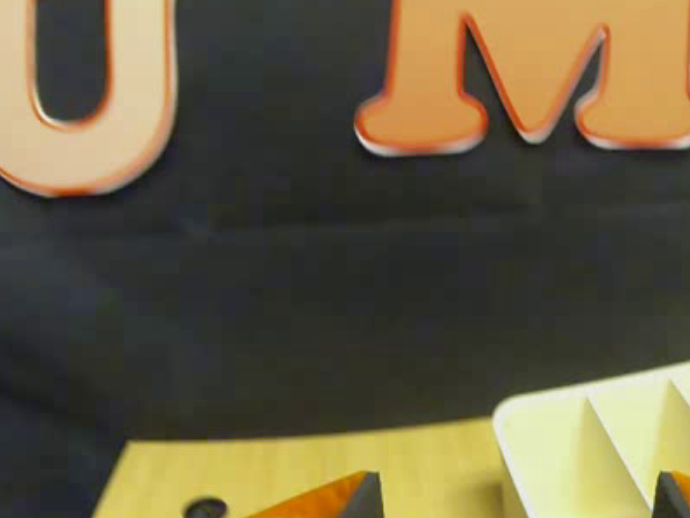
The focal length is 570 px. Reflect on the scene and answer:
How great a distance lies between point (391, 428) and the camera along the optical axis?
25.86 inches

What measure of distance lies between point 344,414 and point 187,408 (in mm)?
198

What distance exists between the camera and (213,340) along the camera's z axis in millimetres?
604

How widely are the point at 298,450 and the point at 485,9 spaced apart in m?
0.571

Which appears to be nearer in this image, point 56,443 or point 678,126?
point 678,126

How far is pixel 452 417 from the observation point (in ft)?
2.144

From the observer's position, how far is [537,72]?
0.466 meters

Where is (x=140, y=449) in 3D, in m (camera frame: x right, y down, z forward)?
(-0.285, 0.272, 0.664)

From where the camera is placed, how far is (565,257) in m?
0.563

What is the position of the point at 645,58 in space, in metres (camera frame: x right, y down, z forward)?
(0.279, -0.227, 0.450)

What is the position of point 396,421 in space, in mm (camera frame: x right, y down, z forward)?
(55, 224, 655)

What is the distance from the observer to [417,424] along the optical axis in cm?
65.5

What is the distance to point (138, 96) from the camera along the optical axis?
18.42 inches

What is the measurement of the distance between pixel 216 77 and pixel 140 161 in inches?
4.40

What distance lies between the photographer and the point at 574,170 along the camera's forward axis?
51.5cm

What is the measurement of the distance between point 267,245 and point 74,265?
0.734 ft

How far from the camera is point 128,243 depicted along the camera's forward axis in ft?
1.789

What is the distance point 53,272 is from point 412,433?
462mm

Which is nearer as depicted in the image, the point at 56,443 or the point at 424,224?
the point at 424,224

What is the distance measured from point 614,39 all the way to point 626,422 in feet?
1.331

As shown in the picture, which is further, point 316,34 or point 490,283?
point 490,283
